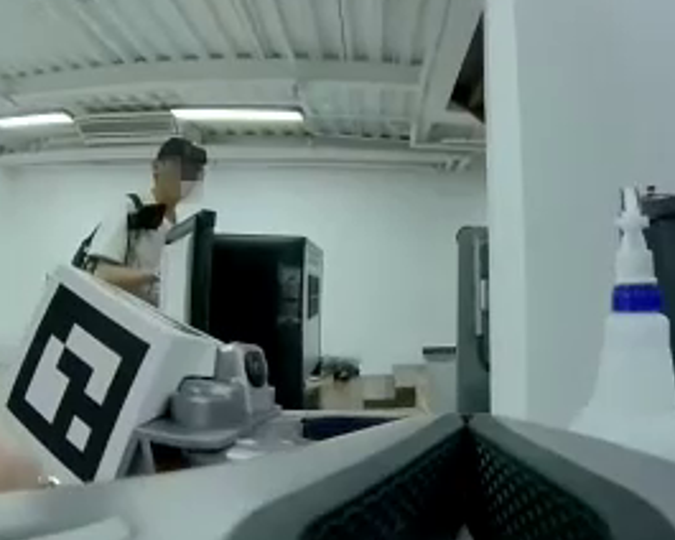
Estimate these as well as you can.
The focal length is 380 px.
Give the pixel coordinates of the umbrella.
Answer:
I can't tell, because I don't see any umbrella.
